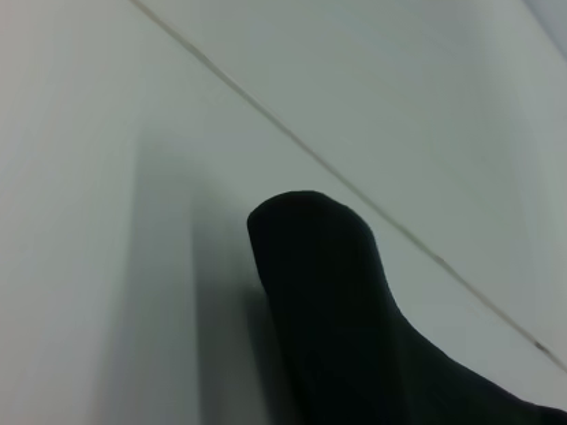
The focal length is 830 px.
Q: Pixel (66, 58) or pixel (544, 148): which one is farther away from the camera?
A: Pixel (544, 148)
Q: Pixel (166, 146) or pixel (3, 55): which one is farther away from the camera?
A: Pixel (166, 146)
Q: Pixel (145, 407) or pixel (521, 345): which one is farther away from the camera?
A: Pixel (521, 345)
